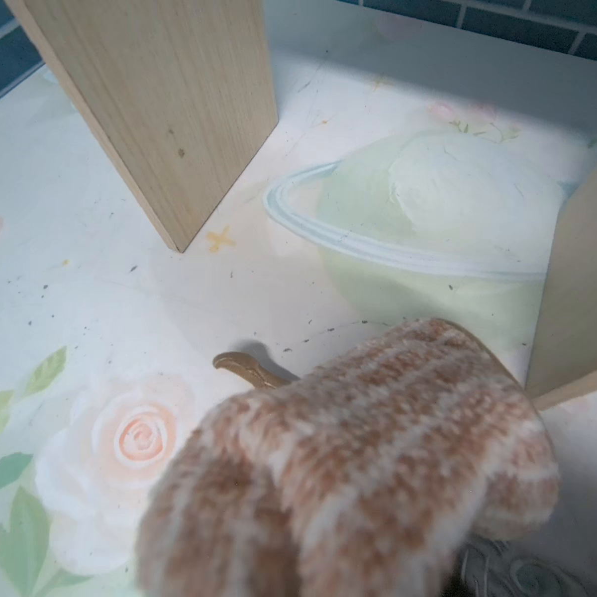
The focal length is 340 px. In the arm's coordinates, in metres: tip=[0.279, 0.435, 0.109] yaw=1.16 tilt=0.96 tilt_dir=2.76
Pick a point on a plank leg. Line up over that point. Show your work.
Plank leg: at (169, 104)
Going straight down, the gripper lands at: (324, 497)
Gap right in the picture ≈ -0.089 m
Gap up in the picture ≈ 0.186 m
Picture right, in the arm's axes = (cos(yaw), sin(yaw)) = (cos(1.16), sin(1.16)) = (0.399, 0.917)
Picture up, in the arm's axes = (-sin(yaw), cos(yaw)) = (-0.917, 0.399)
Move = gap right × picture right + gap up × picture up = -0.089 × (0.399, 0.917) + 0.186 × (-0.917, 0.399) = (-0.206, -0.007) m
Target = tip + move = (0.279, 0.435) + (-0.206, -0.007) = (0.073, 0.428) m
Distance to move = √((-0.206)² + (-0.007)²) = 0.206 m
Already lined up (within 0.02 m)? 0.206 ≥ 0.02, so no
